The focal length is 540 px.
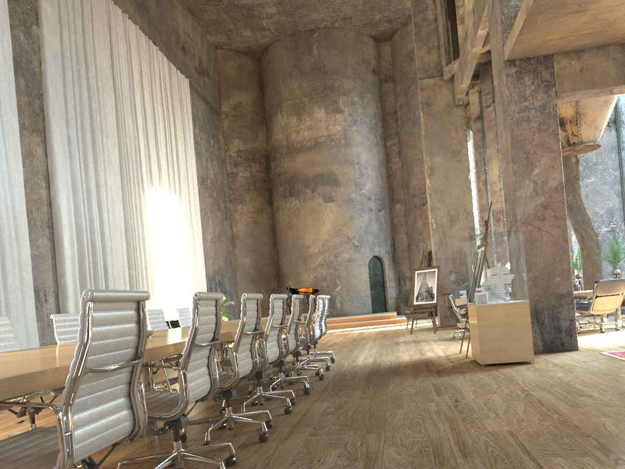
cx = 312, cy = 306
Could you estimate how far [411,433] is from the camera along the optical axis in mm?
3527

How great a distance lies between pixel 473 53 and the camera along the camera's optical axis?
35.7 feet

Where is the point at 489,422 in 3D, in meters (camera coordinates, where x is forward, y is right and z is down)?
(3.65, 1.21, 0.78)

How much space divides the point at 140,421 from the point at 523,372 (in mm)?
4492

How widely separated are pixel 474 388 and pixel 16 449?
3958 millimetres

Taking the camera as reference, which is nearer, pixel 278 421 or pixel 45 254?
pixel 278 421

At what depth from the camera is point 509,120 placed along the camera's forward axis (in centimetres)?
703

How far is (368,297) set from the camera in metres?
21.1

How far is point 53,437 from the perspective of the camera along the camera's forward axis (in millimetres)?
2175

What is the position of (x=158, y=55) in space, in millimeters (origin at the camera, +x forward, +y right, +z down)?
(15521, -4442, -7265)

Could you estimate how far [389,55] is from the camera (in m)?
22.4

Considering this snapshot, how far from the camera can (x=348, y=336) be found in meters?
13.7

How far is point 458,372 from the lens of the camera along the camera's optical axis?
19.6ft

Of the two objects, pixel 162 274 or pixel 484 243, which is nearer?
pixel 162 274

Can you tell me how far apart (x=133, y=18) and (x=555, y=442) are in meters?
15.6

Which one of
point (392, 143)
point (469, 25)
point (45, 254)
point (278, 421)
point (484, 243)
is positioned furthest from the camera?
point (484, 243)

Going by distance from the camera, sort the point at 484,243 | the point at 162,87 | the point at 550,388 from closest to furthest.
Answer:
the point at 550,388
the point at 162,87
the point at 484,243

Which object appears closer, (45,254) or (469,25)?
(45,254)

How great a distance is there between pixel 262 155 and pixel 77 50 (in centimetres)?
1189

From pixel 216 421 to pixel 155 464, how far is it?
611 millimetres

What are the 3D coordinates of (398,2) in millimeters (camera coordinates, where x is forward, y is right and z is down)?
(19484, 3115, -11071)

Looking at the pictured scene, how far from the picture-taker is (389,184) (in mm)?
22458

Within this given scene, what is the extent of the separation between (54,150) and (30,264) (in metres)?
2.43
